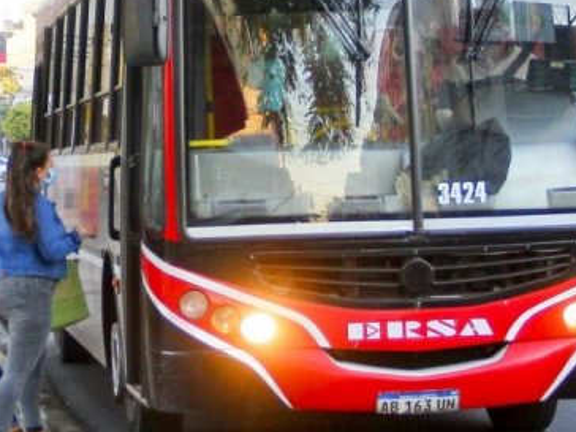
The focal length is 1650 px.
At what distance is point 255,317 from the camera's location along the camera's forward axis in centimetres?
797

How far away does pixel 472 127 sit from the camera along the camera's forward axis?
27.1 ft

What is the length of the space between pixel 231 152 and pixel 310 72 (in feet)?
1.88

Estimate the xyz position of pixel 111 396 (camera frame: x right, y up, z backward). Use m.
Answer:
(-1.31, -1.34, -12.18)

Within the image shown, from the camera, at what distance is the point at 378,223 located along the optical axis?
26.5ft

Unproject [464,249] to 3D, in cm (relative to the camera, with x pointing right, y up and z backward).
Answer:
(86, -16, -810)

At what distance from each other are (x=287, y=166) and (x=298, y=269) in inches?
20.4

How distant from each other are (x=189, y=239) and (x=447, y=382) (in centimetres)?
144

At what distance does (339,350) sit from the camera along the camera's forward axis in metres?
8.02

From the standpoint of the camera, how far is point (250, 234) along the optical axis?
800 centimetres

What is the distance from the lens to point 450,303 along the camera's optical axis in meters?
8.03

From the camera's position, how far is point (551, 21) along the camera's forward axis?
836 cm

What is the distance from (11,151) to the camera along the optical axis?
27.7 feet

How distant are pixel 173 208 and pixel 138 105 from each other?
105 centimetres

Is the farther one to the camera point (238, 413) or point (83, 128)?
point (83, 128)

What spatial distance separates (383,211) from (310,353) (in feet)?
2.58

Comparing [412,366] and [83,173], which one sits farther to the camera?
[83,173]

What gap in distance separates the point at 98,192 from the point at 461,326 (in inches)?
128

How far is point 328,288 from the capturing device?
26.3 feet

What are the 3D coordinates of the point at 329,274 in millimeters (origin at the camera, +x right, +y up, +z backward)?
(204, -285, -8029)

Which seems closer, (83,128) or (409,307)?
(409,307)
